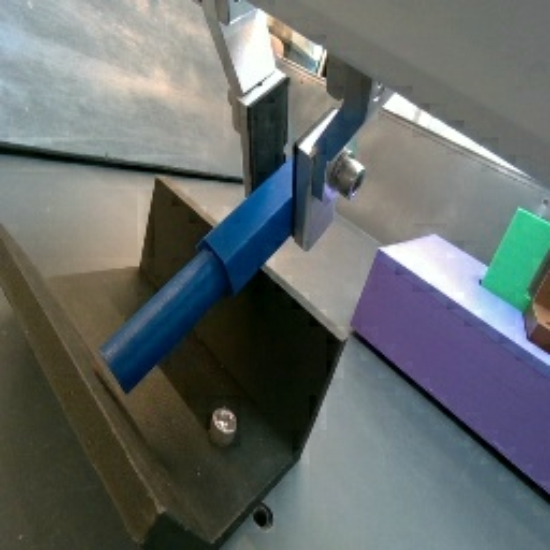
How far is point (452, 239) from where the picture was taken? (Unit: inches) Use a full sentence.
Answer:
From where the picture was taken, point (452, 239) is about 18.9 in away.
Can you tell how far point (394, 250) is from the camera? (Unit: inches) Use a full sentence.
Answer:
The distance between the camera and point (394, 250) comes out to 10.0 in.
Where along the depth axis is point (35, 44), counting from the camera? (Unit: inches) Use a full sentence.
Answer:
The estimated depth of point (35, 44) from the camera is 11.0 in.
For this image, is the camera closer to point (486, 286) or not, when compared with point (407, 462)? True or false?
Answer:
false
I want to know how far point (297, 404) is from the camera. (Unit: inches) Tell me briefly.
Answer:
Point (297, 404) is at a depth of 5.4 in.
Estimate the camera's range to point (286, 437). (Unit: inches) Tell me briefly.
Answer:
From the lens, point (286, 437) is about 5.5 in away.
